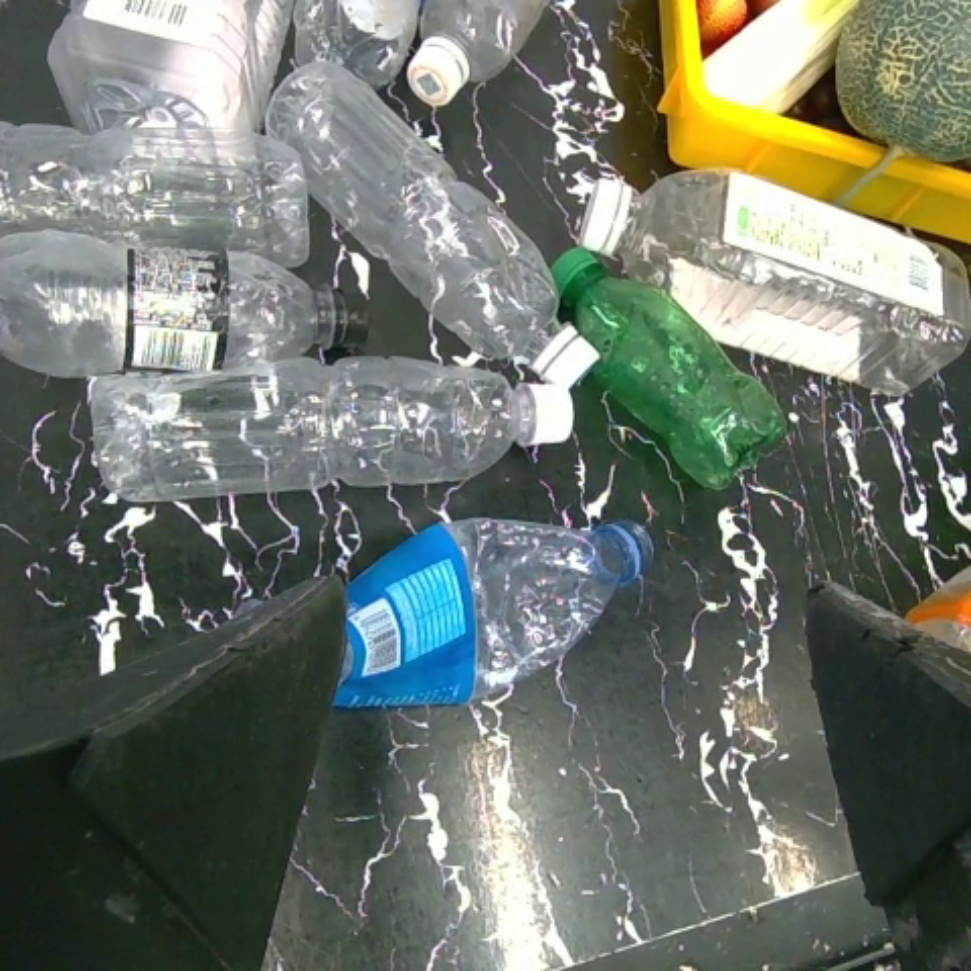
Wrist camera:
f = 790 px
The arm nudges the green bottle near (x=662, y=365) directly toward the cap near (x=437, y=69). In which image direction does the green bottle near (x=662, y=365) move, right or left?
Left.

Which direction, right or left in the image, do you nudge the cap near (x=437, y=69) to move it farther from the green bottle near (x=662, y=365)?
Left.

